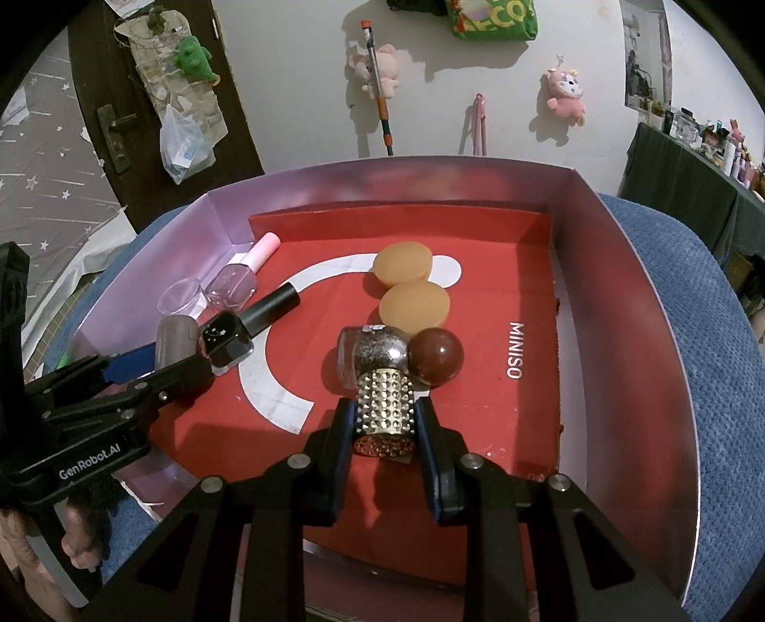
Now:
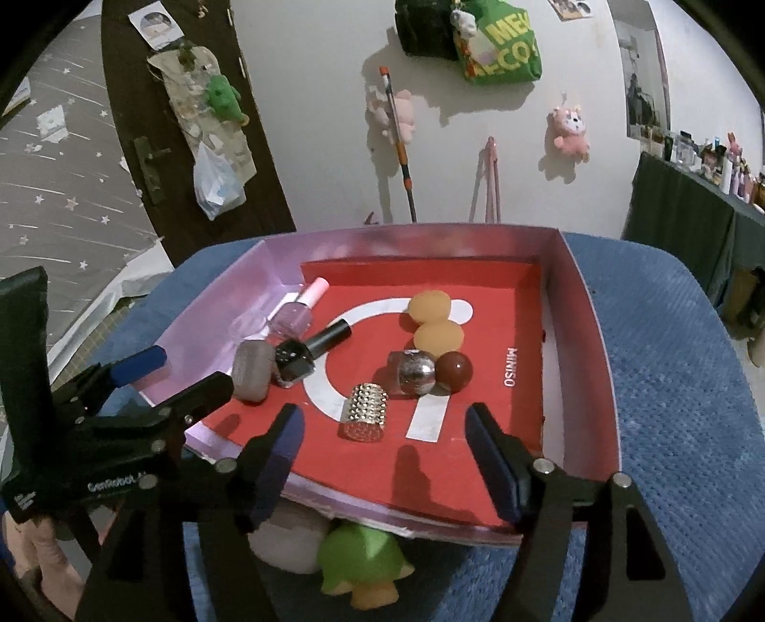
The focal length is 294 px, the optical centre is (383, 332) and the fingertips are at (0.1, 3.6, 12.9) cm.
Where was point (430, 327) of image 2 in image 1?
[403, 291]
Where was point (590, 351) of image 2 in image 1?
[628, 324]
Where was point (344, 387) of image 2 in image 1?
[287, 376]
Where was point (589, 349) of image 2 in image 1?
[625, 322]
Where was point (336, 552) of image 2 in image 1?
out of view
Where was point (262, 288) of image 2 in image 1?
[209, 249]
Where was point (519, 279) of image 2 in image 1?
[523, 231]
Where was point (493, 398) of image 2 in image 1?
[492, 396]
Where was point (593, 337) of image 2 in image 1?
[636, 303]
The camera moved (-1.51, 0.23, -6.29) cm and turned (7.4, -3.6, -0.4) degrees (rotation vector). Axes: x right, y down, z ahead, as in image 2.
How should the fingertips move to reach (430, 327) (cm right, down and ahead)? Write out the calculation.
Same point in image 1: (403, 291)
Lens distortion: small
Without the rotation = (403, 291) rotated by (-7.4, 3.6, 0.4) degrees = (422, 329)
Parallax in x = 422 - 430 = -8 px, too small to triangulate
Depth ≈ 22.6 cm
Right of the camera = (x - centre x) · depth / focal length = (430 - 383) · 22.6 / 294 = 3.6 cm
Down from the camera = (y - centre y) · depth / focal length = (327 - 332) · 22.6 / 294 = -0.4 cm
From the fingertips = (right, down, depth) - fingertips = (3.6, -0.4, 22.6) - (0.1, 3.6, 12.9) = (3.5, -4.0, 9.7) cm
Would the fingertips close on that exact spot? no
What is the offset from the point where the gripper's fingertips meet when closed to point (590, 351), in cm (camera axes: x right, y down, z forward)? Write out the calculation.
Same point in image 1: (628, 324)
Lens distortion: too large to triangulate
Depth ≈ 12.9 cm
Right of the camera ≈ 11.1 cm
Down from the camera ≈ 1.0 cm
From the fingertips = (right, down, depth) - fingertips = (11.1, 1.0, 12.9) - (0.1, 3.6, 12.9) = (11.0, -2.6, 0.0) cm
Would the fingertips close on that exact spot? no
